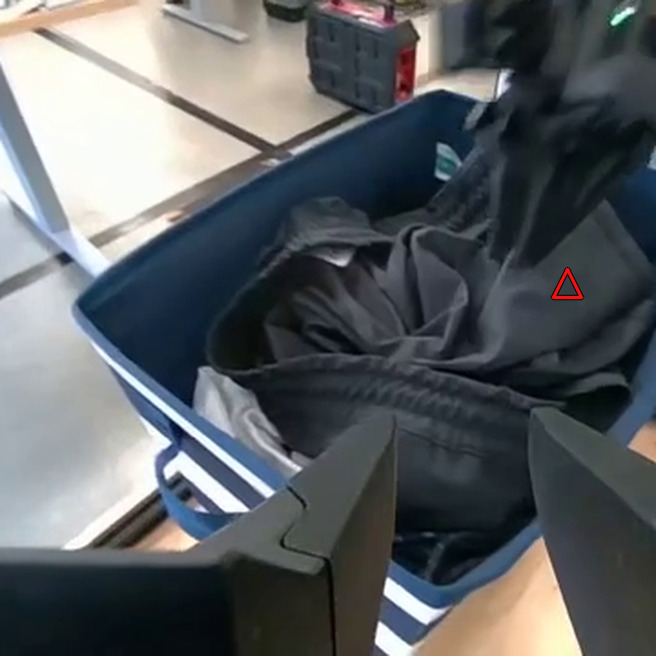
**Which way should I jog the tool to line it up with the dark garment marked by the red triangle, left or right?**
The dark garment marked by the red triangle? right.

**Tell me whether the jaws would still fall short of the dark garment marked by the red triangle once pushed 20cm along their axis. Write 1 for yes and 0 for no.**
1

